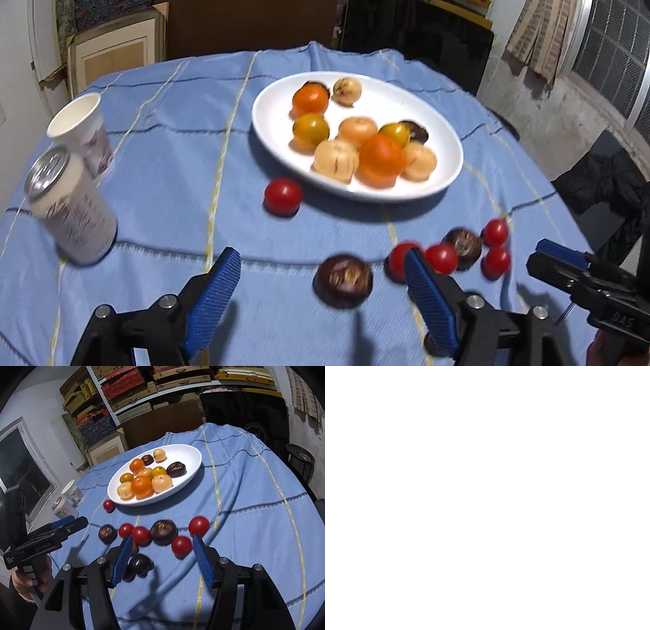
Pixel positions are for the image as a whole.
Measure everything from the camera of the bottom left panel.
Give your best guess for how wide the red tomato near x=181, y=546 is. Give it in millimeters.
28
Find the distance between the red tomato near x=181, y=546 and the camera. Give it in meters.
0.15
